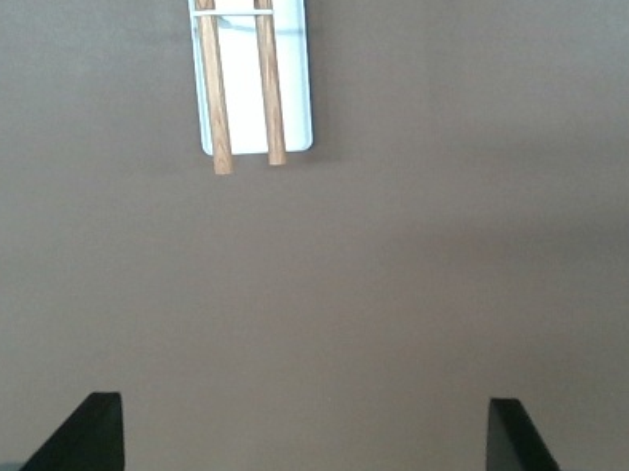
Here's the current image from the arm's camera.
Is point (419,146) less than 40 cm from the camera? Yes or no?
No
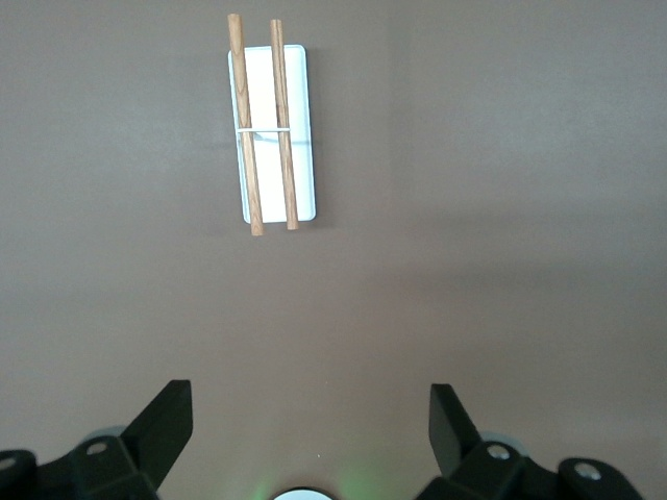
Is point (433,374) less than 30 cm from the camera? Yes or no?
No
